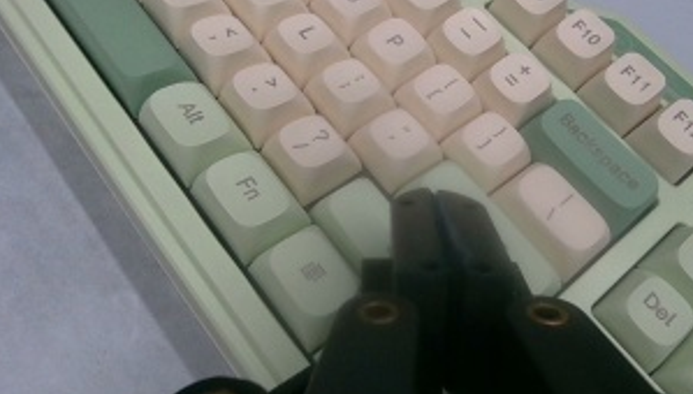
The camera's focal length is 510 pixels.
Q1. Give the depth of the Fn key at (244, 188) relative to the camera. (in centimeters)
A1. 11.1

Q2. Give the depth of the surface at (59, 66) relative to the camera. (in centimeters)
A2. 13.1

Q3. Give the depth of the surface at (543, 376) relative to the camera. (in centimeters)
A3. 5.7

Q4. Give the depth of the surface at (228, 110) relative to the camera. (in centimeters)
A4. 12.6

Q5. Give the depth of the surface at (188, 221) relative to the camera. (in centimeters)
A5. 11.4

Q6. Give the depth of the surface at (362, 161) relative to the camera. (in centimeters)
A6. 12.1

